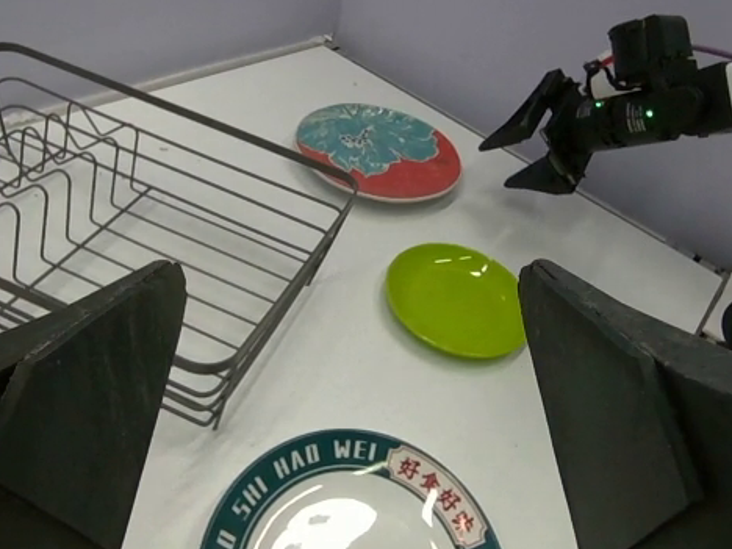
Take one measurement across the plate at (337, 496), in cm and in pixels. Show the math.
Actual size ≈ 18.0 cm
Edge pixels: (222, 498), (473, 498)
Apparent size = 473 - 222 = 251 px
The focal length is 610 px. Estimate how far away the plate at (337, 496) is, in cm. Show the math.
Depth = focal length · actual size / apparent size = 610 · 18.0 / 251 = 43.7 cm
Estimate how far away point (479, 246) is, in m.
0.706
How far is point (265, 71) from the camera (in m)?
0.925
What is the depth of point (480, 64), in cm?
94.8
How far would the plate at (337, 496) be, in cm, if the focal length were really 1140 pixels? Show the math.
Depth = focal length · actual size / apparent size = 1140 · 18.0 / 251 = 81.8 cm
